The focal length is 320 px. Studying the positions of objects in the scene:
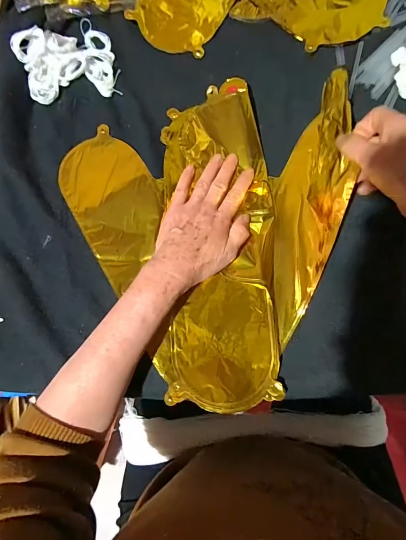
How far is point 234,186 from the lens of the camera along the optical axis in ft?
1.360

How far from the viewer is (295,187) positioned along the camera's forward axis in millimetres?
407

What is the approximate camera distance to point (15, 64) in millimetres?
436

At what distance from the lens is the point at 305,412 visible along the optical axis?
451mm

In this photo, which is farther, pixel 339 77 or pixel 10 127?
pixel 10 127

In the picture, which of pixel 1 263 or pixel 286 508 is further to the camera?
pixel 1 263

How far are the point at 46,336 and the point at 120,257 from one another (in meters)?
0.129

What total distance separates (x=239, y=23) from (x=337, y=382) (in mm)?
502

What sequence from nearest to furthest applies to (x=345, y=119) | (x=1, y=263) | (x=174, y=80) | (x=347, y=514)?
1. (x=347, y=514)
2. (x=345, y=119)
3. (x=1, y=263)
4. (x=174, y=80)

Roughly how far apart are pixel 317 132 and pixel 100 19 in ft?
1.161

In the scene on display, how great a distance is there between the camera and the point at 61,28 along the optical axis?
0.461 m

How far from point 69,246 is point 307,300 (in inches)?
11.85

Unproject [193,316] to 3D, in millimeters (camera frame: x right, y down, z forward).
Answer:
(-11, 56, 390)

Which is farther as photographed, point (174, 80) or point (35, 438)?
point (174, 80)

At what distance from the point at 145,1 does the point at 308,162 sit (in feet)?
1.076

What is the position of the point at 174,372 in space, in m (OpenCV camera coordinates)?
(-0.032, 0.119, 0.372)

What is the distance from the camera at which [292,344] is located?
1.264 ft

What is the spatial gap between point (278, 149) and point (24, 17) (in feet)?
1.300

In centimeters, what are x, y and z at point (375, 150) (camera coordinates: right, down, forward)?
(15.9, -11.0, 29.9)

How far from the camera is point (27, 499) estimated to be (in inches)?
9.96

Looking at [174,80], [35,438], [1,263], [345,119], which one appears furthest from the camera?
[174,80]

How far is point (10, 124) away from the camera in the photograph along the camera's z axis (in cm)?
44.0

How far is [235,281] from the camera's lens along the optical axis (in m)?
0.400
